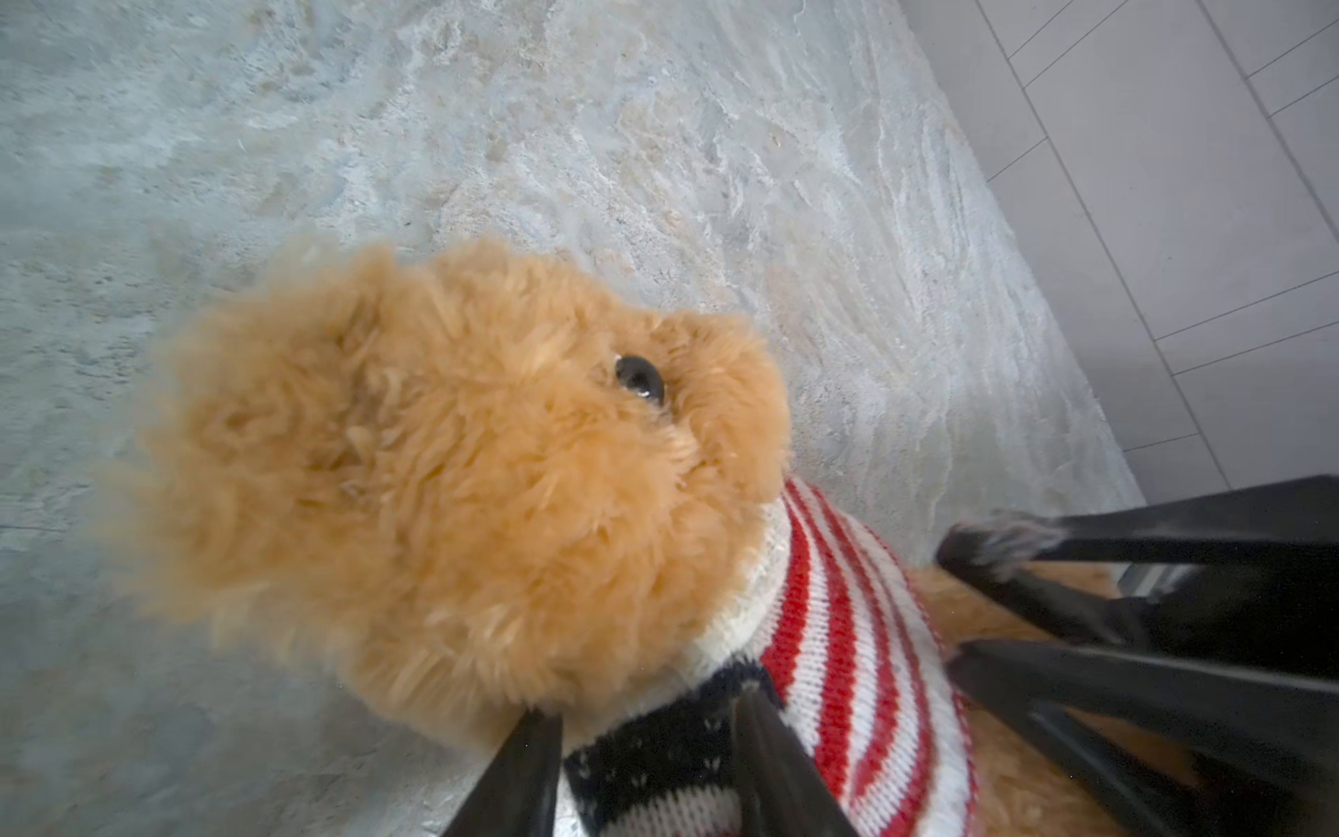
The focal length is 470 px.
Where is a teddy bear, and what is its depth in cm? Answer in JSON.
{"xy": [457, 483], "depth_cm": 7.8}
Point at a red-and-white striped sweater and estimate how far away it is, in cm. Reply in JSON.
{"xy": [844, 646], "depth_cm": 10.6}
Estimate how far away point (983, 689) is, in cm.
10.6
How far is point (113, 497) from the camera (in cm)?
13.6
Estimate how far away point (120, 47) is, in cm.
16.9
